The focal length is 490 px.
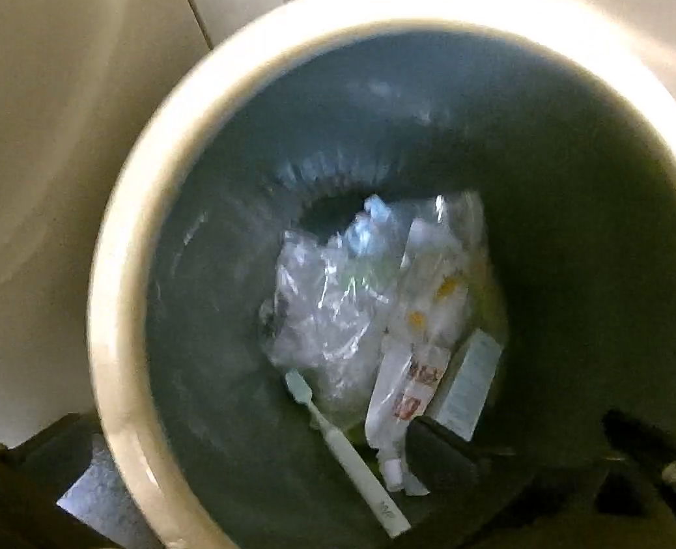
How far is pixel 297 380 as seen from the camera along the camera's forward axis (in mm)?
369

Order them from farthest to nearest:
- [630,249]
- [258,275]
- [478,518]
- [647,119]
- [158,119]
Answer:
1. [258,275]
2. [630,249]
3. [647,119]
4. [158,119]
5. [478,518]

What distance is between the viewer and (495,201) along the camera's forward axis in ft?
1.170

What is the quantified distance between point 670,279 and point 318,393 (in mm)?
273

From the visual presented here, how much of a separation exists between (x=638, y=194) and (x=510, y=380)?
0.194 metres

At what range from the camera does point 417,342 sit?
0.371 meters

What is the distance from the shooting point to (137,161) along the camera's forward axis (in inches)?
6.06

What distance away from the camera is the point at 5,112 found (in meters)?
0.120

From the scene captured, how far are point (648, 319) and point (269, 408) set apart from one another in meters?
0.261

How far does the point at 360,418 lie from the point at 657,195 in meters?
0.264

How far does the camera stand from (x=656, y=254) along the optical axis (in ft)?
0.717

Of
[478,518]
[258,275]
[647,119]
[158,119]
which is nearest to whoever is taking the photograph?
[478,518]

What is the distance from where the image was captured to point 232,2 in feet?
0.747

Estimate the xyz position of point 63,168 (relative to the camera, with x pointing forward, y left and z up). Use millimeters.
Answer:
(163, 104, 43)

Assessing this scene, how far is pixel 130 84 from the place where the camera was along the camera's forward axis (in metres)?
0.181

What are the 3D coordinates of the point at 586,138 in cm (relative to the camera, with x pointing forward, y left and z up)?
(22.6, -13.4, 7.2)

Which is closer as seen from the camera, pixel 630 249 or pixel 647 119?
pixel 647 119

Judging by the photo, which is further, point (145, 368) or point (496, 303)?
point (496, 303)

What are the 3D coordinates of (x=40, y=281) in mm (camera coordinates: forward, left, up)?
(176, 124, -2)

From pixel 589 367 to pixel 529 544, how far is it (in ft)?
0.864

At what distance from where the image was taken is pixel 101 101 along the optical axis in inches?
6.56

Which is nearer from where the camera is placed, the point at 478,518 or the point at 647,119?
the point at 478,518

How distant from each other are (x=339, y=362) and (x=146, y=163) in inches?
10.13
